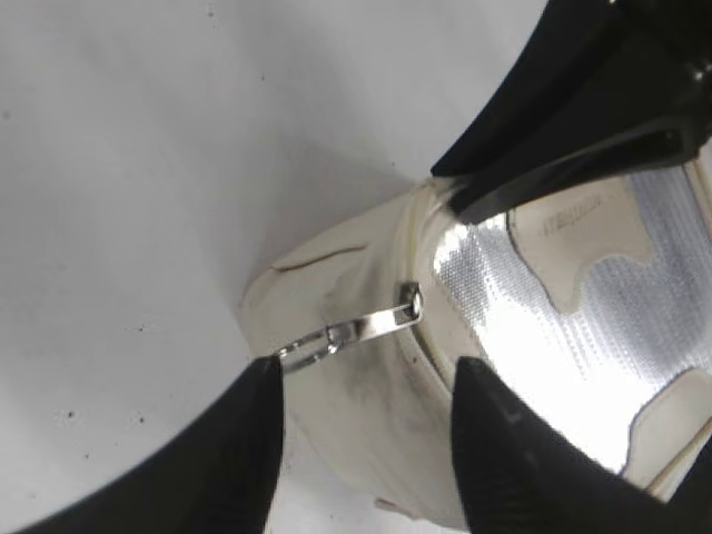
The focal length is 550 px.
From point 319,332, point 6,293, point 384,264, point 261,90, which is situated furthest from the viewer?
point 261,90

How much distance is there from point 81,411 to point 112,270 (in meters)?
0.061

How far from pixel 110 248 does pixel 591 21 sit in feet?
0.691

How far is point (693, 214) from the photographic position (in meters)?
0.254

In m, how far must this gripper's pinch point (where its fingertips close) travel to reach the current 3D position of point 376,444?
0.092

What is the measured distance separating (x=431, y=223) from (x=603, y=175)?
2.28 inches

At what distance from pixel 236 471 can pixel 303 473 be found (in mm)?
212

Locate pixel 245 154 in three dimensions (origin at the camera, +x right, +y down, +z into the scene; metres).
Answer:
(-0.060, -0.051, 0.296)

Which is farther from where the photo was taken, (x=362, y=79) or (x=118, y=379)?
(x=362, y=79)

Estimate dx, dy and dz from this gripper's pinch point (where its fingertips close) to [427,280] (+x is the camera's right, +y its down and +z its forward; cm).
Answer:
(1.9, -2.6, 4.4)

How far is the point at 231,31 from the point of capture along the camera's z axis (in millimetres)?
306

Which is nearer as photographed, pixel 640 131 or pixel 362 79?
pixel 640 131

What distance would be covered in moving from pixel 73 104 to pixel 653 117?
0.775 ft

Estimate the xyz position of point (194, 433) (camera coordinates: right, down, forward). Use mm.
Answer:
(-25, 29, 85)

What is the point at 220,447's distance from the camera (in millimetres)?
81

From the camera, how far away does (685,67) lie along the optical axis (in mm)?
134

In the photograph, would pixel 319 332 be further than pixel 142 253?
No

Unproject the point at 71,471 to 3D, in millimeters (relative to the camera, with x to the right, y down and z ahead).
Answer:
(-115, 90, 224)

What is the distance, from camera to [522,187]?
168mm

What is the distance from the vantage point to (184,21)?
291 mm

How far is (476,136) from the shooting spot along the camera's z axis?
0.169 m

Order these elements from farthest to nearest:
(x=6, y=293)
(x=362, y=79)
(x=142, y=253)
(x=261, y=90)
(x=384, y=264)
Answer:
(x=362, y=79) > (x=261, y=90) > (x=142, y=253) > (x=6, y=293) > (x=384, y=264)

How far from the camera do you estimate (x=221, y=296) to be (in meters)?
0.273

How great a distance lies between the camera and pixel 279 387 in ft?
0.370

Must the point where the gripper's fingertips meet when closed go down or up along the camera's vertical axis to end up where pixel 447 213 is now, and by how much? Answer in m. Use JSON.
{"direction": "up", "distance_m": 0.047}

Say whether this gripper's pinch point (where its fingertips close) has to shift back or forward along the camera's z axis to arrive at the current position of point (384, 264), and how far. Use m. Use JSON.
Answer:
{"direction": "forward", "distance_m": 0.054}

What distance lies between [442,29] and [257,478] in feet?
1.229
